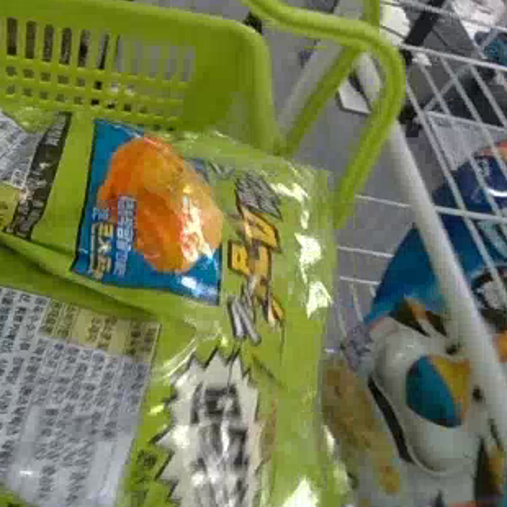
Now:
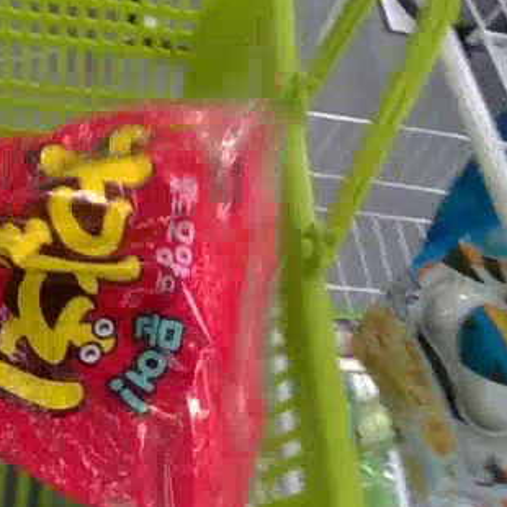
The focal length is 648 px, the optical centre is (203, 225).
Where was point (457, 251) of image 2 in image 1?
[403, 306]
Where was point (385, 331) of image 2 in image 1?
[341, 383]
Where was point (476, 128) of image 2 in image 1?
[413, 195]
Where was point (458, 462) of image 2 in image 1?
[408, 502]
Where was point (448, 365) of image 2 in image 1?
[397, 410]
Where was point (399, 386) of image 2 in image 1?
[353, 434]
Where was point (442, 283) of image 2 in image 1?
[390, 336]
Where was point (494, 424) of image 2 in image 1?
[440, 464]
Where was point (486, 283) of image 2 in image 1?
[430, 335]
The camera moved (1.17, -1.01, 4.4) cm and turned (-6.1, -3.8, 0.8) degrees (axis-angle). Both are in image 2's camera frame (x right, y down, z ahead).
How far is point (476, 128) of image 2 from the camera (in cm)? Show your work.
In image 1: (413, 195)
Lens distortion: small
With the camera's turn undone = (413, 195) rotated by (6.1, 3.8, -0.8) degrees = (463, 120)
Disparity in x = 463 - 476 = -13 px
Pixels from centre = 463 - 203 = 260 px
Depth = (focal length · move right - pixels from centre · move ahead) / disparity = (648 · 1.17 - 260 · 4.4) / (-13) = (758.16 - 1144) / (-13) = -385.84 / (-13) = 29.7 cm
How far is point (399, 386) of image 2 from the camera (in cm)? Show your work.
In image 1: (353, 434)
Lens distortion: small
With the camera's turn undone = (353, 434) rotated by (6.1, 3.8, -0.8) degrees = (397, 361)
Disparity in y = 361 - 386 = -25 px
Pixels from centre = 361 - 225 = 136 px
Depth = (focal length · move down - pixels from centre · move ahead) / disparity = (648 · (-1.01) - 136 · 4.4) / (-25) = (-654.48 - 598.4) / (-25) = -1252.88 / (-25) = 50.1 cm
